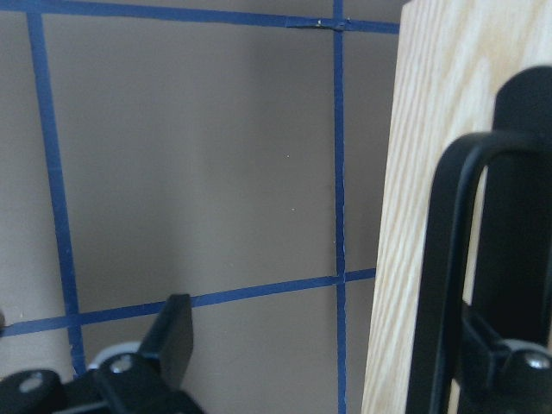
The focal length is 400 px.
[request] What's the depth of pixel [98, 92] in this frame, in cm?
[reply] 30.4
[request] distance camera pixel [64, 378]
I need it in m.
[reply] 0.325
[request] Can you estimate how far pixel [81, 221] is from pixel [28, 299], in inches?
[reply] 2.8
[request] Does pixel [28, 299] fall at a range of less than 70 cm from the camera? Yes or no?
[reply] Yes
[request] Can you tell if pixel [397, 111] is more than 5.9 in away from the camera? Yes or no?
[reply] Yes
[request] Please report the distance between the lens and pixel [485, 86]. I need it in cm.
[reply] 15.9
